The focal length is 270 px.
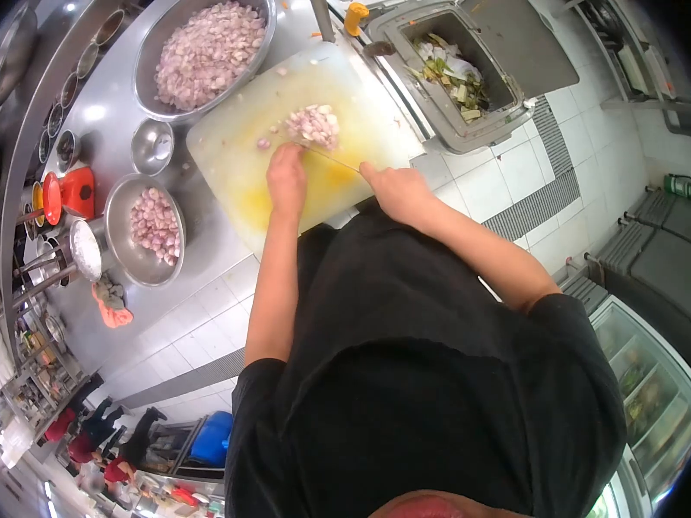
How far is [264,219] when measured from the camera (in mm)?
555

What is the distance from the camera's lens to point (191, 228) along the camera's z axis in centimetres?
61.2

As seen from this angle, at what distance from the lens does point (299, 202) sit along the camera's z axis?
1.542 feet

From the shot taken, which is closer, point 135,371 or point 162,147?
point 162,147

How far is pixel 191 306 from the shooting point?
1.721 metres

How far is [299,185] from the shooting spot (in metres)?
0.462

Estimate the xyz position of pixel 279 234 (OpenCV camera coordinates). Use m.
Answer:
(-0.114, -0.043, 0.455)

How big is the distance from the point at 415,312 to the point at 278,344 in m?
0.238

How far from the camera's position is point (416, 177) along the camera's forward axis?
0.401 m

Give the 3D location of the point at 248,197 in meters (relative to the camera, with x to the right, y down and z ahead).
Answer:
(-0.206, -0.134, 0.536)

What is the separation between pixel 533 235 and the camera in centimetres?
145.8

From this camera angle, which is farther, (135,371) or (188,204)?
(135,371)

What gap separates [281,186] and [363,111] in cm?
23.1

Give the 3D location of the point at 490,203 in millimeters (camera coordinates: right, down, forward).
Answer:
(867, -334, 1400)

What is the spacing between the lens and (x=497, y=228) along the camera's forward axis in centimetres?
146.1

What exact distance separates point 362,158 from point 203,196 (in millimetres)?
385

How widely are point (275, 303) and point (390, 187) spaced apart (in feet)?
0.840

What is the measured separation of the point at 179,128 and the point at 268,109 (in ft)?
0.767

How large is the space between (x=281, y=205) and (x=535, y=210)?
66.48 inches

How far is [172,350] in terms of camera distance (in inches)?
75.15
